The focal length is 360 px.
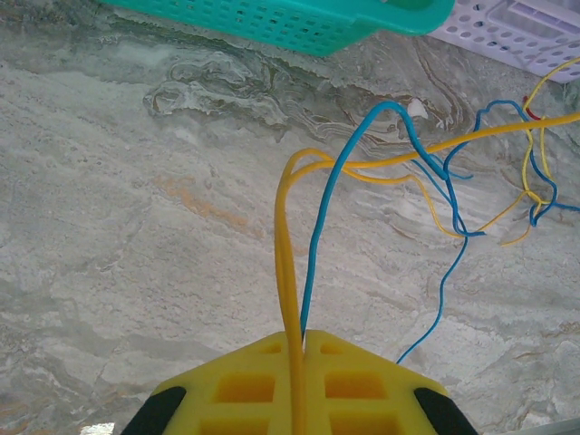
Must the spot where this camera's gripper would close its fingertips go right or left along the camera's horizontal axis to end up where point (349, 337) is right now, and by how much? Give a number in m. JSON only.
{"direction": "right", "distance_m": 0.042}

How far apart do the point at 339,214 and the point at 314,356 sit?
0.21 m

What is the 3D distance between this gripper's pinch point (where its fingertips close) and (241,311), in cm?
17.1

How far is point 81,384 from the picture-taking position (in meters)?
0.22

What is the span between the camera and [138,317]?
23.6 centimetres

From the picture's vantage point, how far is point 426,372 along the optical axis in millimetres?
296

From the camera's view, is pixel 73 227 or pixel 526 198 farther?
pixel 526 198

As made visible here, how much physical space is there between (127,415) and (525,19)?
41.2cm

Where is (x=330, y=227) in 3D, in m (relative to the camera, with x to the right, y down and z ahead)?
(0.028, 0.007, 0.282)

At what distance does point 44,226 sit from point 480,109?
373mm

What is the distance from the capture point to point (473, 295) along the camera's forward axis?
31.7 cm

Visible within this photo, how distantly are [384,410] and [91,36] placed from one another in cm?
28.7

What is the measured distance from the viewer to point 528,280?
1.108ft

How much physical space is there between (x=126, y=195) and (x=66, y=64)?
9.6 cm

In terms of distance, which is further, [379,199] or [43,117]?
[379,199]

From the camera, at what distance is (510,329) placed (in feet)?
1.07

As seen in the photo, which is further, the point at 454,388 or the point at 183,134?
the point at 454,388

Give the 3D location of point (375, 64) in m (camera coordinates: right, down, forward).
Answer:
(0.071, -0.133, 0.308)

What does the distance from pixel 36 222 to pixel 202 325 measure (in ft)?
0.41

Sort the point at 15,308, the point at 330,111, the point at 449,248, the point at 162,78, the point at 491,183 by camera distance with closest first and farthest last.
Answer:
the point at 15,308 → the point at 162,78 → the point at 330,111 → the point at 449,248 → the point at 491,183

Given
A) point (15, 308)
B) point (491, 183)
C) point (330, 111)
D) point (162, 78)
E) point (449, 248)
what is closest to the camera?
point (15, 308)

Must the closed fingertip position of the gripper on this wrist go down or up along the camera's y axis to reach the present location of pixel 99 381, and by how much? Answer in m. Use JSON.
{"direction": "down", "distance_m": 0.070}

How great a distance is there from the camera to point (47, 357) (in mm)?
219

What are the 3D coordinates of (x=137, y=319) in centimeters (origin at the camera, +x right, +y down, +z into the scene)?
(-10.5, 6.8, 23.5)

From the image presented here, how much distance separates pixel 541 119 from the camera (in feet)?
1.19

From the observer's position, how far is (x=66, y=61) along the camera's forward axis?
23.6 centimetres

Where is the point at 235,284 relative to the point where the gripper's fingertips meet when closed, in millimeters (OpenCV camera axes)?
(-44, 13, 164)
